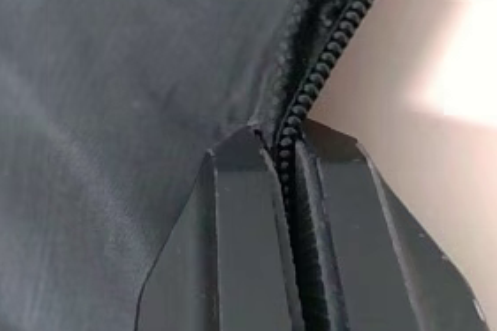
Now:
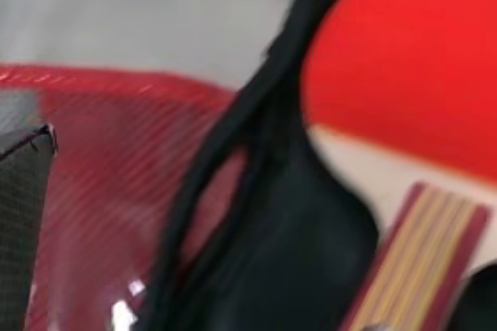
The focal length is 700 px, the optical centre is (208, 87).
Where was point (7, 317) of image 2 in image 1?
on the gripper
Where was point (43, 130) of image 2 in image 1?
on the gripper
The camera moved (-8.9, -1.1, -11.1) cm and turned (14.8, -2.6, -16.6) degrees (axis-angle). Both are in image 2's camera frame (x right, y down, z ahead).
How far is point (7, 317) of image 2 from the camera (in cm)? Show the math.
In image 1: it moves with the camera, so can't triangulate
Depth by eye ≈ 8.4 cm
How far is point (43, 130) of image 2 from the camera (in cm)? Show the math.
In image 1: it moves with the camera, so can't triangulate
Depth by eye ≈ 10.4 cm
